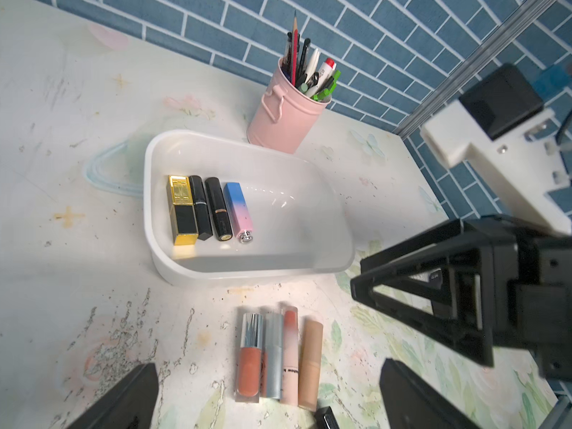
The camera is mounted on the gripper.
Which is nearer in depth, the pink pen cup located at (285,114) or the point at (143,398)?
Depth-wise, of the pink pen cup located at (285,114) and the point at (143,398), the nearer is the point at (143,398).
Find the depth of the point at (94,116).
The point at (94,116) appears at a camera distance of 285 mm.
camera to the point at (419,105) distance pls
In this image, the depth of the point at (419,105) is roughly 794 mm.
